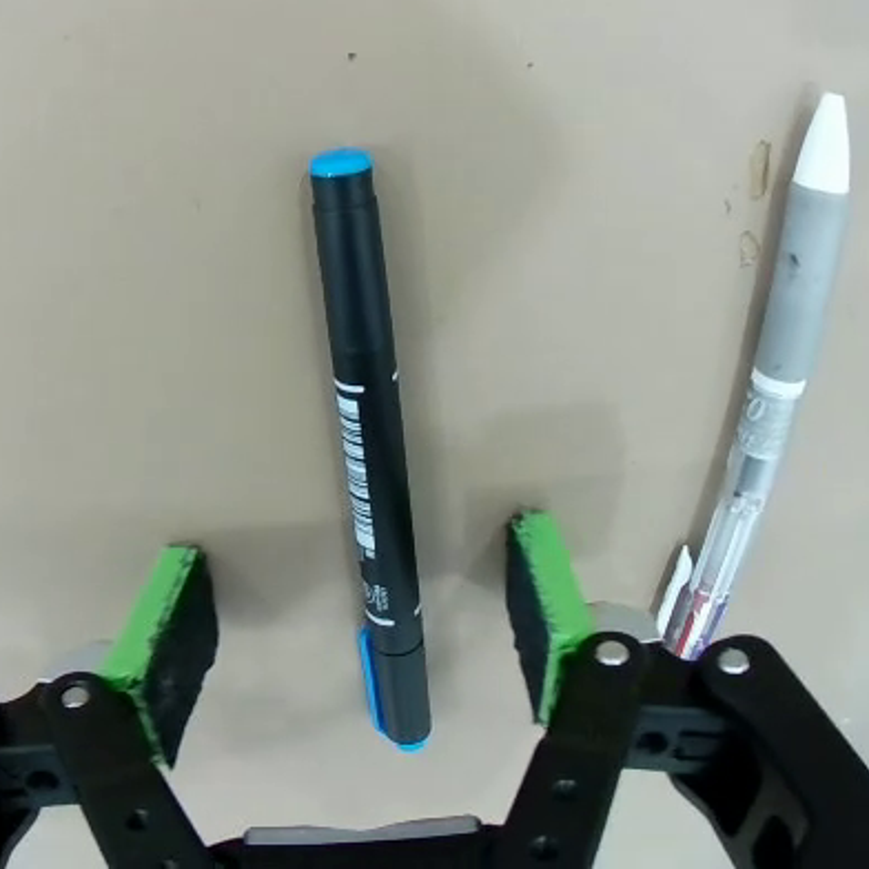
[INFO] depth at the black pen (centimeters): 13
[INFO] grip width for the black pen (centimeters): 1
